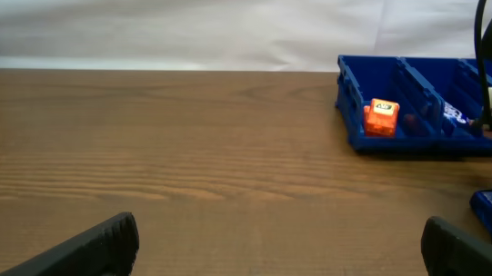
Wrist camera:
Give the along-axis distance from the fingertip plane to the orange candy at (382, 117). Answer in a sentence.
Answer:
The gripper's remaining advance to be level with the orange candy at (382, 117) is 0.290 m.
fingertips to the tray at (416, 141) under 0.14 m?
Answer:
Nope.
I need to line up with the orange candy at (382, 117). How far sideways? Answer in a sentence.
Answer:
Relative to the jaws, the side-to-side position of the orange candy at (382, 117) is 0.125 m right.
